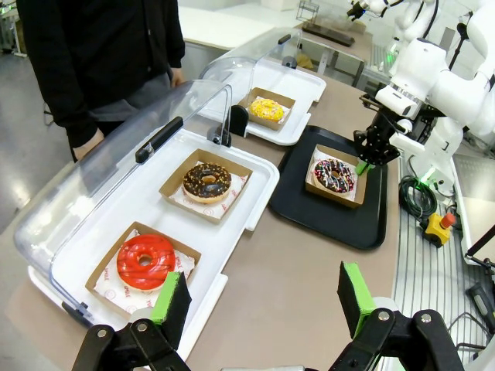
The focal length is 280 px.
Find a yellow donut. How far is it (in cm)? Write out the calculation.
Pixel: (265, 108)
Edges: (251, 105), (283, 113)
Size in the image = sqrt((283 - 251)^2 + (113 - 105)^2) = 33 px
Real size: about 9.0 cm
Distance from the camera = focal length * real size / size in the image = 280 * 9.0 / 33 = 76.4 cm
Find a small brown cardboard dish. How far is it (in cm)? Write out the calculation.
Pixel: (257, 92)
Edges: (242, 98), (288, 116)
Size in the image = sqrt((288 - 242)^2 + (116 - 98)^2) = 49 px
Real size: about 14.0 cm
Distance from the camera = focal length * real size / size in the image = 280 * 14.0 / 49 = 80.0 cm
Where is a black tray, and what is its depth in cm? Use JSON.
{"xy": [360, 227], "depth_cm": 55.6}
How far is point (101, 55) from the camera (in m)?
0.517
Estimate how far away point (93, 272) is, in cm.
38.4
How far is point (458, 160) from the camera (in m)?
0.940
